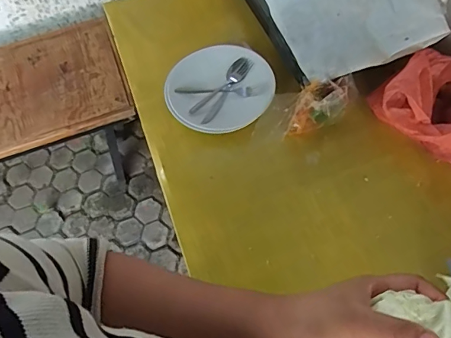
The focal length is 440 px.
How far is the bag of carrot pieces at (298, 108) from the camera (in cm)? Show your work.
Endpoints: (254, 127), (357, 92)
Actual span: about 19.2 cm
Apparent span = sqrt((357 - 254)^2 + (127 - 92)^2) = 109 px
Depth = focal length * actual span / apparent span = 440 * 19.2 / 109 = 77.5 cm
